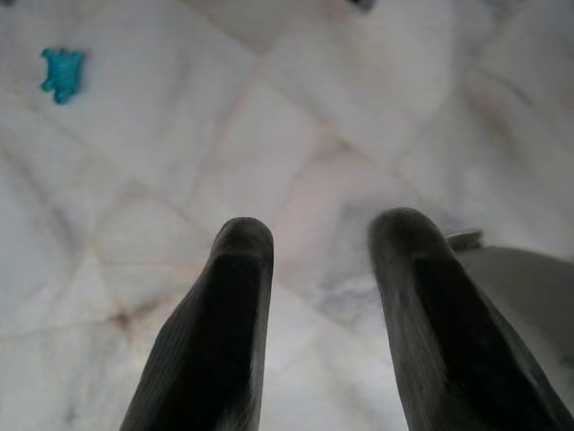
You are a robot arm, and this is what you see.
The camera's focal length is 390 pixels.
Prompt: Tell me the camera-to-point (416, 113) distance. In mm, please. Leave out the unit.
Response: 582

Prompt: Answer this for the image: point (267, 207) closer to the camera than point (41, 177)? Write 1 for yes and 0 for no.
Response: 1

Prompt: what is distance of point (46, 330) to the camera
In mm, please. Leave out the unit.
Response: 749

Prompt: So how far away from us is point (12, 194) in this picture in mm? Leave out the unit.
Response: 758

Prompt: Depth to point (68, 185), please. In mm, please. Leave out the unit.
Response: 724

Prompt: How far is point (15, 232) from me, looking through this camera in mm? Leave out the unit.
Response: 756

